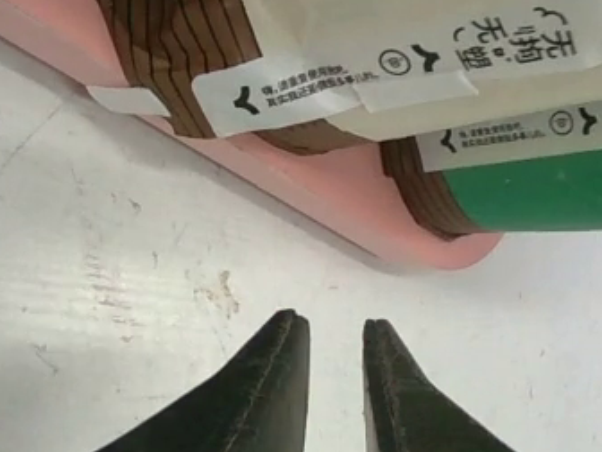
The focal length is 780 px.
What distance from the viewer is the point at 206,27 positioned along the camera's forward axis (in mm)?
194

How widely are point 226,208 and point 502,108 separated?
0.110m

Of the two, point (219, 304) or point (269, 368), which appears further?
point (219, 304)

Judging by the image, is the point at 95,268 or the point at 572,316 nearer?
the point at 95,268

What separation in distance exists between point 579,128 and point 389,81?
8.3cm

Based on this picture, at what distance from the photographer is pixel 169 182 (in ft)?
0.830

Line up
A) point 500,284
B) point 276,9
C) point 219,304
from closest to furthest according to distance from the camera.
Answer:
point 276,9 < point 219,304 < point 500,284

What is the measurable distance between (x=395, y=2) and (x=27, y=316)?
126 mm

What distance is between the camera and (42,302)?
0.216 metres

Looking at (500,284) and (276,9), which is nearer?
(276,9)

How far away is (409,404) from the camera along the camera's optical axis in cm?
9.5

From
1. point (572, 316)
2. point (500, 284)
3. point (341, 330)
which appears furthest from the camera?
point (572, 316)

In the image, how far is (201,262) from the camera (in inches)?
10.23

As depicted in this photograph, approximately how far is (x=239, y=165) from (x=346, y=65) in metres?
0.073

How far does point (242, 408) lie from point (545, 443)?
410 mm

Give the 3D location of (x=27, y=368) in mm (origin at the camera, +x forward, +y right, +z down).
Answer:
(211, -72, 38)

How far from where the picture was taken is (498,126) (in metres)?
0.257

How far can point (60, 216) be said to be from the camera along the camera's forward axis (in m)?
0.222

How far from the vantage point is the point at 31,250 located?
21.4 cm

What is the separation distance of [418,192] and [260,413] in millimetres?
208

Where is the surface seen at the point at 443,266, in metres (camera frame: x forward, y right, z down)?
(0.329, 0.062, 0.017)

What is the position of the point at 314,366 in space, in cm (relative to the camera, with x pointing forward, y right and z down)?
(29.8, 0.6, 5.4)

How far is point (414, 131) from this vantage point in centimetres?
22.3
